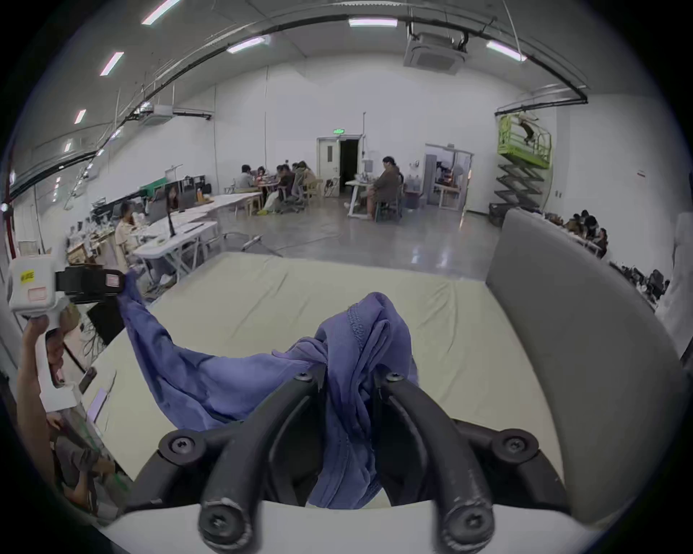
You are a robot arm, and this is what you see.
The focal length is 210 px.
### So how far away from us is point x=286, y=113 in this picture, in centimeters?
The camera is 538.0 centimeters from point x=286, y=113.

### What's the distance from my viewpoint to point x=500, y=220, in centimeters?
Looks like 482.8 centimeters.

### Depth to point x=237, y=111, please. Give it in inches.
It's 210.9 inches away.

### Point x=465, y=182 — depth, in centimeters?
Depth: 563.3 centimeters.

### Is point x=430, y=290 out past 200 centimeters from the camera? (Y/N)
N.

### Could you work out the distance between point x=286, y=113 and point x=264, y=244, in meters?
About 5.733 meters, straight-line.

